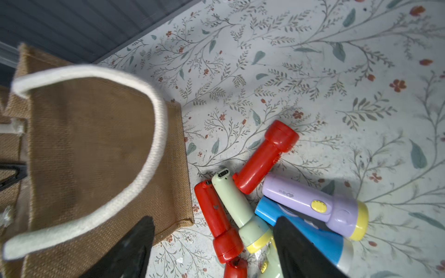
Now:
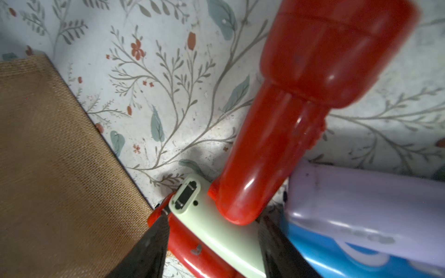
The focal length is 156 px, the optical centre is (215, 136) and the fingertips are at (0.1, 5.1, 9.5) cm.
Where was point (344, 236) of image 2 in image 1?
[279, 192]
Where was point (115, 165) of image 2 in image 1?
[183, 159]
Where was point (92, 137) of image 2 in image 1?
[180, 142]
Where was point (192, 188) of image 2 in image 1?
[226, 172]
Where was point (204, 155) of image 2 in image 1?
[232, 165]
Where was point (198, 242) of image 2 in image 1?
[217, 203]
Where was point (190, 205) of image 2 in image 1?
[224, 178]
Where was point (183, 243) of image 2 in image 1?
[209, 202]
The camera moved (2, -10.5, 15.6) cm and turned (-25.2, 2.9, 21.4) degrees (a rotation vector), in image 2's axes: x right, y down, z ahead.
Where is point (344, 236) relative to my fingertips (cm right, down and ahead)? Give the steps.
Match in image 1: (279, 192)
Lens distortion: small
With the camera's turn undone = (279, 192) rotated by (25.2, -2.9, -21.4) degrees = (271, 98)
Disparity in y = 98 − 236 = -138 px
Pixels from centre = 98 − 136 = -38 px
Depth = (focal length × move down − pixels from centre × move ahead) ÷ disparity = (156 × (-10.5) − (-38) × 15.6) ÷ (-138) = (-1638 − (-592.8)) ÷ (-138) = -1045.2 ÷ (-138) = 7.6 cm
Right of the camera ≈ 6.3 cm
Down from the camera ≈ 4.6 cm
From the fingertips = (right, down, depth) − fingertips = (6.3, 4.6, 7.6) − (0.1, 5.1, 9.5) = (6.2, -0.5, -1.9) cm
Is that point where the fingertips would close? no
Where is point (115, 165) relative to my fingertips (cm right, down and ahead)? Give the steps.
Match in image 1: (183, 159)
Lens distortion: small
With the camera's turn undone = (183, 159) rotated by (25.2, -2.9, -21.4) degrees = (172, 103)
Disparity in y = 103 − 165 = -62 px
Pixels from centre = 103 − 136 = -33 px
Depth = (focal length × move down − pixels from centre × move ahead) ÷ disparity = (156 × (-10.5) − (-33) × 15.6) ÷ (-62) = (-1638 − (-514.8)) ÷ (-62) = -1123.2 ÷ (-62) = 18.1 cm
Right of the camera ≈ -11.7 cm
Down from the camera ≈ 3.2 cm
From the fingertips = (right, down, depth) − fingertips = (-11.7, 3.2, 18.1) − (0.1, 5.1, 9.5) = (-11.8, -1.9, 8.6) cm
Is that point where the fingertips would close? no
